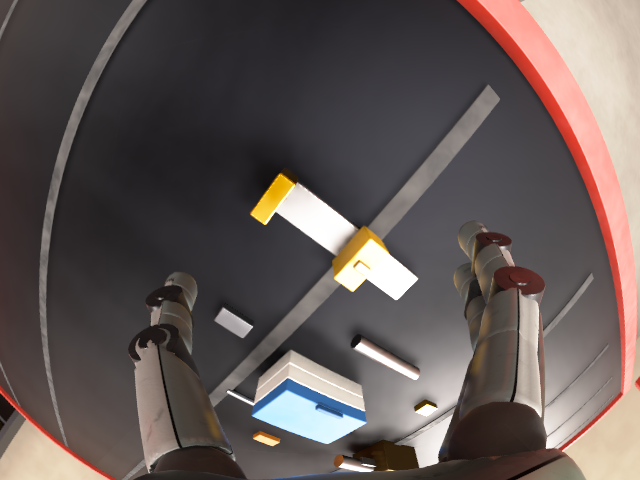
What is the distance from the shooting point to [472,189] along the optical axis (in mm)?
284

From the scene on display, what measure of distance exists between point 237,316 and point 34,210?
1.372ft

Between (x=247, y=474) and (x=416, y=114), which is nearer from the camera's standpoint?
(x=416, y=114)

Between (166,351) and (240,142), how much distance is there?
0.242 m

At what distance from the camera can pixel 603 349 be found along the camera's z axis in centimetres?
42.9

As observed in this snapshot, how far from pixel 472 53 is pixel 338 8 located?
157mm

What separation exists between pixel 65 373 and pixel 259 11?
89.9cm

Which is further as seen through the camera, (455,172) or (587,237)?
(587,237)

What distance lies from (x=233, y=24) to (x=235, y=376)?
1.572 ft

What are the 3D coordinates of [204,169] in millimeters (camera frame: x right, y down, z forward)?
(-127, -78, 275)

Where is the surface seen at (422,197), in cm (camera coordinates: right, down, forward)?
(11.5, -4.8, 28.8)

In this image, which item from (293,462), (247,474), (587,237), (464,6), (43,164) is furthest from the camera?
(247,474)

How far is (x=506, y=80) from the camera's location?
23.3 centimetres

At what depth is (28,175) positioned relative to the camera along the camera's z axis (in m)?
0.260

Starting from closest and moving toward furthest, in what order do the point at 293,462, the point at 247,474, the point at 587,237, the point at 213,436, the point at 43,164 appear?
1. the point at 213,436
2. the point at 43,164
3. the point at 587,237
4. the point at 293,462
5. the point at 247,474

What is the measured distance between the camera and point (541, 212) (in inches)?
11.53

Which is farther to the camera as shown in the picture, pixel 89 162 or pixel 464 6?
pixel 89 162

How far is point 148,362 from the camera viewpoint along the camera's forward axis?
6.3cm

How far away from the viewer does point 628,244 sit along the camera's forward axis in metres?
0.281

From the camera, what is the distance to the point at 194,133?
0.852 ft

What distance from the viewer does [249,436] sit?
0.471 metres

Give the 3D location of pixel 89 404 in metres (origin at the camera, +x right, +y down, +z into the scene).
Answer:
(-0.677, 0.483, 0.489)
